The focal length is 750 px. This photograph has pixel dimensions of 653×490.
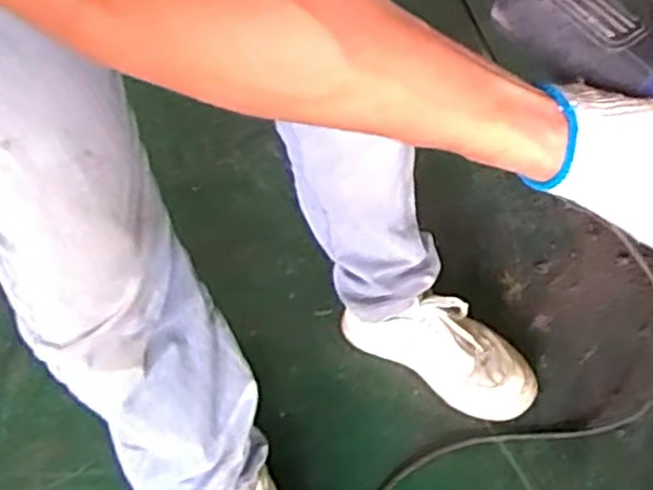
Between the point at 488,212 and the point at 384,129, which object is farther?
the point at 488,212

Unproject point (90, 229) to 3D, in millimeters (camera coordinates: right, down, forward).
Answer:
(-138, -10, 487)

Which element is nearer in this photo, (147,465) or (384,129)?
(384,129)

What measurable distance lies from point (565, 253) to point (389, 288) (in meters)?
0.311

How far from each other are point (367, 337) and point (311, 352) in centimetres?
8.8

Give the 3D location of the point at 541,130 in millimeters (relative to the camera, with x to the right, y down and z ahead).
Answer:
(102, -55, 347)

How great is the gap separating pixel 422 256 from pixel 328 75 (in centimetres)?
53.4

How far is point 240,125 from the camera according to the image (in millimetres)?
1291

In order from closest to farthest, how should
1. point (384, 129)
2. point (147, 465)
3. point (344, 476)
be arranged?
point (384, 129), point (147, 465), point (344, 476)

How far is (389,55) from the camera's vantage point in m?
0.330

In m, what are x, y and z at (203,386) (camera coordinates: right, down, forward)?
(-0.100, 0.120, 0.676)

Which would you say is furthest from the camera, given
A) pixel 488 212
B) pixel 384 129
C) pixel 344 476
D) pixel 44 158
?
pixel 488 212

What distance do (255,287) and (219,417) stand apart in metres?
0.461

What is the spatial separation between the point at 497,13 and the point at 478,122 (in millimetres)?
115

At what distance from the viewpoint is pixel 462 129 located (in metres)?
0.343

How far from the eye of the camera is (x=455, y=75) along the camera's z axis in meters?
0.342

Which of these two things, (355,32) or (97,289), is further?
(97,289)

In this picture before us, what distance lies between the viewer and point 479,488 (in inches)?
32.95

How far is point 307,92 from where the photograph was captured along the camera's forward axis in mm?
336

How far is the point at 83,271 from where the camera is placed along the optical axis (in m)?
0.502

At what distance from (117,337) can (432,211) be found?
0.568 metres

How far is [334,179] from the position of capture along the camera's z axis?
0.770 m

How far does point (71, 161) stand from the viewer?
18.66 inches
